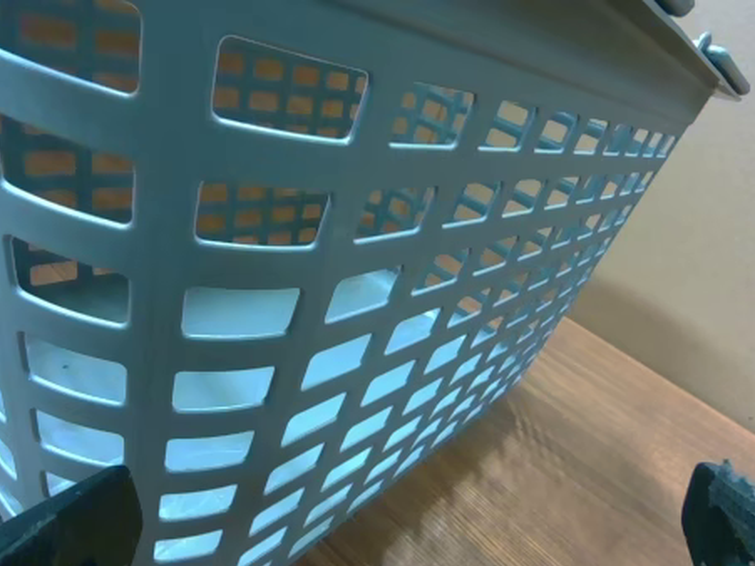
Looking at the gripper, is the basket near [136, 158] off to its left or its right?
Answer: The lateral correction needed for the basket near [136, 158] is to the left.
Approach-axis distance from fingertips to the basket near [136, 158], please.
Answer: Depth-wise, along the approach, the basket near [136, 158] lies in front of the fingers by 1.4 cm.
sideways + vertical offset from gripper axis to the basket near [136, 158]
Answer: In the gripper's frame, pointing the fingers straight at the basket near [136, 158] calls for a shift of 4.2 cm to the left and 5.6 cm up.
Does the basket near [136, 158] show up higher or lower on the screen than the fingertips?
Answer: In the image, the basket near [136, 158] appears higher than the fingertips.
